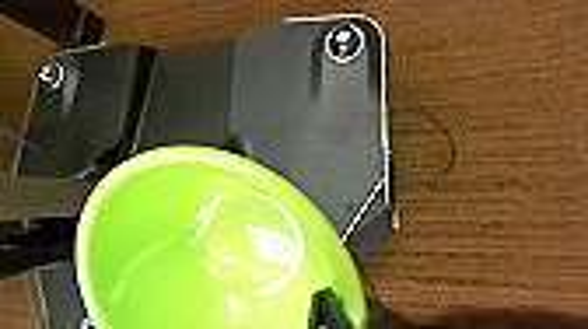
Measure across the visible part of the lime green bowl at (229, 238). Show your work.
Real size ≈ 10.3 cm
Edge pixels: (78, 238), (337, 238)
Size in the image = 337 - 78 = 259 px
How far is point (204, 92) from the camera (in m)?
0.557
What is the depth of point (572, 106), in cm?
59.0
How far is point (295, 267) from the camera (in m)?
0.150
